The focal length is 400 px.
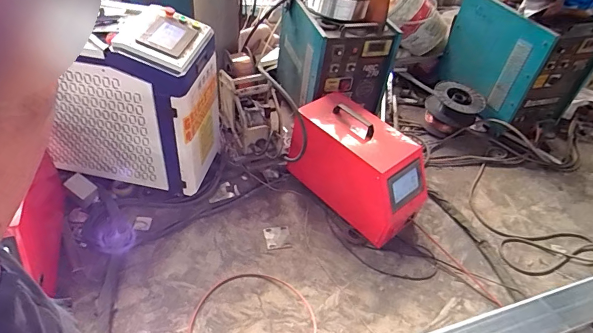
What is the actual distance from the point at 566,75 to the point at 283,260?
1613mm

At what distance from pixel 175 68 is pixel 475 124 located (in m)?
1.636

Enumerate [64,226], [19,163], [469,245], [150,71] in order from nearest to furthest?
[19,163]
[150,71]
[64,226]
[469,245]

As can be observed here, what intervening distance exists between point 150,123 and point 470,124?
5.334 feet

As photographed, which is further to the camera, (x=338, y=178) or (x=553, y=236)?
(x=553, y=236)

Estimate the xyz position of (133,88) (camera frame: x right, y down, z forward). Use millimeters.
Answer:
(-551, -260, 1294)

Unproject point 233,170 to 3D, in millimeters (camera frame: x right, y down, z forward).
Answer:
(-298, 20, 1837)

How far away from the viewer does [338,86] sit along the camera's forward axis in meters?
1.817

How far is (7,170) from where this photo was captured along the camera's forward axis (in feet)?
1.109

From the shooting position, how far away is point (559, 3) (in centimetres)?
178.8

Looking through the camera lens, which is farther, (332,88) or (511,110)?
(511,110)

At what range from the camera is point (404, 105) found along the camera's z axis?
2420 mm

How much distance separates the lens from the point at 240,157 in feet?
5.932

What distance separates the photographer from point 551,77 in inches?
78.22

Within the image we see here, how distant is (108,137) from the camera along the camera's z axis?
146.7cm

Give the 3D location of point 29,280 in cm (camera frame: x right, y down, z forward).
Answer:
(-40.0, 17.1, 56.2)

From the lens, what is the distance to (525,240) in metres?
1.768

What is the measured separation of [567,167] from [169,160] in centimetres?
194.5

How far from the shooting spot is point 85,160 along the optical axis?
61.85 inches

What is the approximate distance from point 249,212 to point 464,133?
123.7 cm

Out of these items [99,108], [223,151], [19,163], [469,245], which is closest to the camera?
[19,163]

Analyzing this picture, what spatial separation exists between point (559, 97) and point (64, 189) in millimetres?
2332

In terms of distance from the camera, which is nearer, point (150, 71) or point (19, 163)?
point (19, 163)
